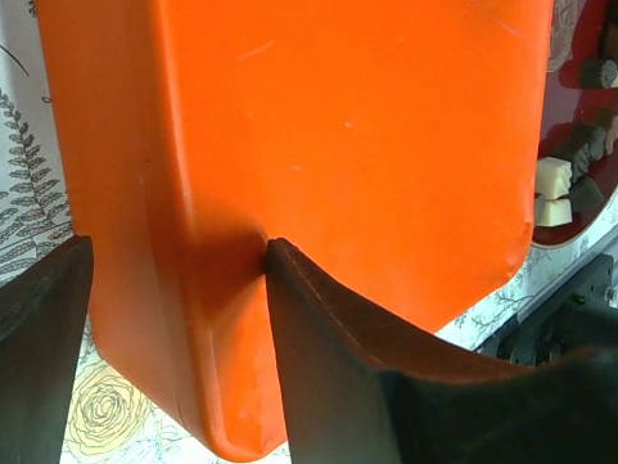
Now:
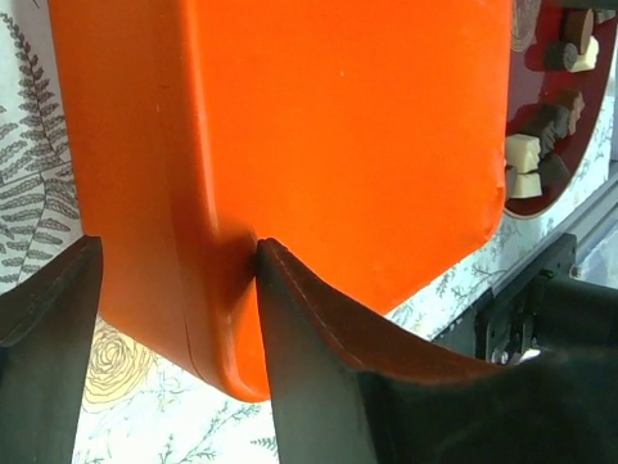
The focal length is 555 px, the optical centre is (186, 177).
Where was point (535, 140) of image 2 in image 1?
[566, 165]
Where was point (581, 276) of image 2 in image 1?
[617, 298]
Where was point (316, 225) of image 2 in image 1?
hidden
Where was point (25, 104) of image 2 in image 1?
[15, 172]
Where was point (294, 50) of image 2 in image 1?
[281, 131]
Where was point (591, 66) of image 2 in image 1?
out of view
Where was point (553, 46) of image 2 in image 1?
[590, 64]
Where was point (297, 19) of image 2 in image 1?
[284, 99]
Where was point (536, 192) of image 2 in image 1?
[566, 219]
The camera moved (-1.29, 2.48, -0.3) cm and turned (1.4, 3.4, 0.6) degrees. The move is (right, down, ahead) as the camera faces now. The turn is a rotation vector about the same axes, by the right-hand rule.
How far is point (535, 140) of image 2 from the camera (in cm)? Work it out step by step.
In image 1: (566, 165)
Lens distortion: small
Corrected for the turn = (566, 165) rotated by (-1.4, -3.4, -0.6) degrees = (519, 175)
Parallax in y = 175 - 140 = 35 px
Pixels from centre = 175 - 177 = -2 px
Depth = (focal length × move down - pixels from centre × move ahead) / parallax = (555 × 2.48 - (-2) × (-0.3)) / 35 = (1376.4 - 0.6) / 35 = 1375.8 / 35 = 39.3 cm
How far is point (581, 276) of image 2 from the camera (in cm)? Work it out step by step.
In image 1: (617, 298)
Lens distortion: too large to triangulate
Depth ≈ 56.4 cm
